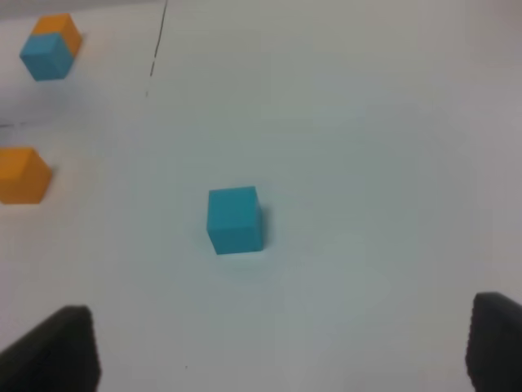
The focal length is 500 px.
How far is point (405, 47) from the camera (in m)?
0.57
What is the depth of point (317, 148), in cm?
48.2
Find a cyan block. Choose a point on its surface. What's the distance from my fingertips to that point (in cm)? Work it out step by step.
Where the fingertips would meet: at (273, 320), depth ≈ 12.0 cm
Cyan block: at (235, 219), depth ≈ 39.2 cm
Forward = object depth - fingertip depth = 39.2 - 12.0 = 27.2 cm
Right of the fingertips ≈ -2.4 cm
Down from the fingertips ≈ -1.2 cm
Straight-line distance = √(forward² + right² + down²) = √(27.2² + (-2.4)² + (-1.2)²) = 27.3 cm
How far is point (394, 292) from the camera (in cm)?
37.9
